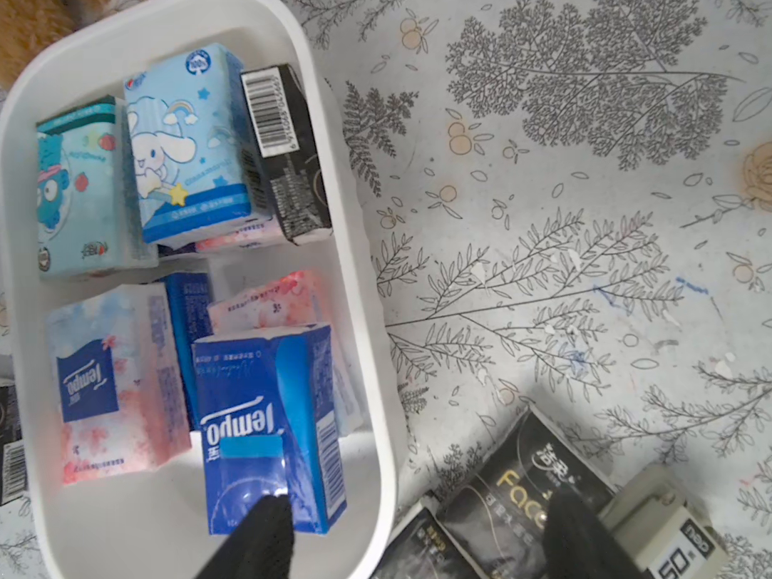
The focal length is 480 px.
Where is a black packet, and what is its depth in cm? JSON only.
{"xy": [493, 516], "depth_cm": 20.4}
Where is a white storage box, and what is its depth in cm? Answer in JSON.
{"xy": [127, 545], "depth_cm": 22.1}
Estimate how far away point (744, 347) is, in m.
0.21
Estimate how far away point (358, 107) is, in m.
0.26
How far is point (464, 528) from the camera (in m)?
0.21
